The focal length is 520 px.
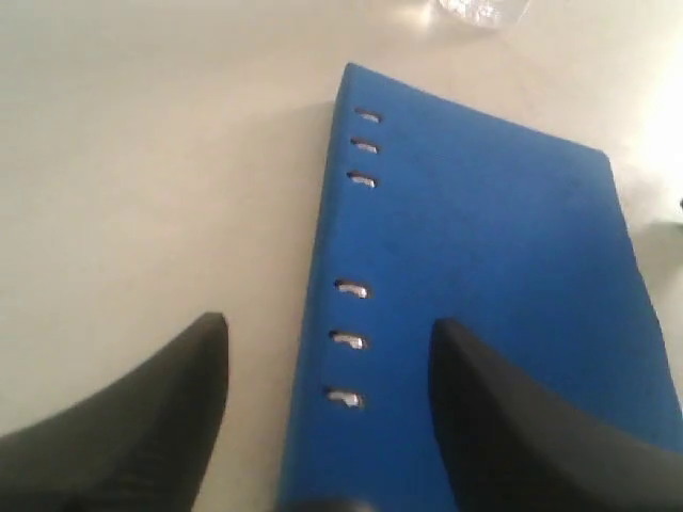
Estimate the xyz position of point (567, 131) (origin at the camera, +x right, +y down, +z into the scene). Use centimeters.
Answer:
(12.7, -5.6, 29.6)

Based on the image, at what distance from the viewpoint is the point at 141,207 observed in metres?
0.206

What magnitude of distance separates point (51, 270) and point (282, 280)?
0.080 m

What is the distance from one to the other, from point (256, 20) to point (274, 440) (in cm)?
21.8

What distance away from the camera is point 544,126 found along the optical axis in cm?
29.4

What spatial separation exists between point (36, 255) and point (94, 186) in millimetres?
35

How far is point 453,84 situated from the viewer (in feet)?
0.982

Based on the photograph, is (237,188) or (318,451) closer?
(318,451)

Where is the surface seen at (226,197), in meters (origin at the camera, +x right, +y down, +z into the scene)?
(-0.047, -0.014, 0.217)

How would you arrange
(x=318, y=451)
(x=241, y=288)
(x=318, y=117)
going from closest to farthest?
(x=318, y=451) < (x=241, y=288) < (x=318, y=117)

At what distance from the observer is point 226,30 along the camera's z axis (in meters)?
0.277

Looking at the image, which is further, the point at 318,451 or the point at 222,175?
the point at 222,175

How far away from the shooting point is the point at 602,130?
0.304 meters

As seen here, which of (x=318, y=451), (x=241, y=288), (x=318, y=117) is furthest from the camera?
(x=318, y=117)

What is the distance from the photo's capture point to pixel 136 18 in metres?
0.267

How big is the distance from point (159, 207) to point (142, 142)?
35 millimetres

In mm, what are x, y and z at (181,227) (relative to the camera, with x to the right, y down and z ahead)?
(-61, -2, 205)

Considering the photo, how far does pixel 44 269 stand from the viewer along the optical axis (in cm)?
18.4

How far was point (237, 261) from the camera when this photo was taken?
202 millimetres

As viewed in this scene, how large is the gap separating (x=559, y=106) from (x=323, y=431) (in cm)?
24.4

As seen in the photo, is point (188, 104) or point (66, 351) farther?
point (188, 104)

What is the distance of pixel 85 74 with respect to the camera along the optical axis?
0.239m

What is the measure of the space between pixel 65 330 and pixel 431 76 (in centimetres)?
22.5
